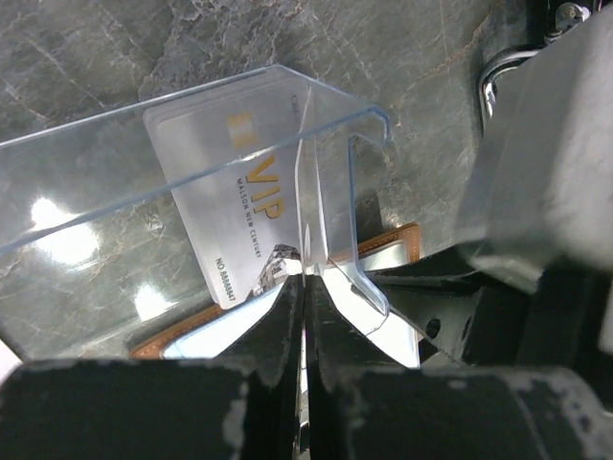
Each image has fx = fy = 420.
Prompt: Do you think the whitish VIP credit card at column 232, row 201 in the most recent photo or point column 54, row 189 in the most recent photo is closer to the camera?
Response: Point column 54, row 189 in the most recent photo

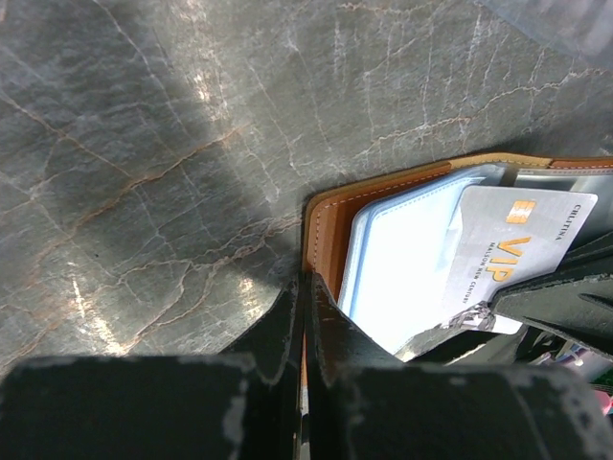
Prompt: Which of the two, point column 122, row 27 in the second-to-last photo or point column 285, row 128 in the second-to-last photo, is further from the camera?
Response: Point column 285, row 128 in the second-to-last photo

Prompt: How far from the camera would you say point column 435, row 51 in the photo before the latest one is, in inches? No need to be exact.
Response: 8 in

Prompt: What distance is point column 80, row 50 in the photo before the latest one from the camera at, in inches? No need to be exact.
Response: 5 in

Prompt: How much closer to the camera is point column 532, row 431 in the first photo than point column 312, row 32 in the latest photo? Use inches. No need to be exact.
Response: 3 in

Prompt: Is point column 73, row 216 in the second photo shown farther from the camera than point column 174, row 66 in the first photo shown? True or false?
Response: False

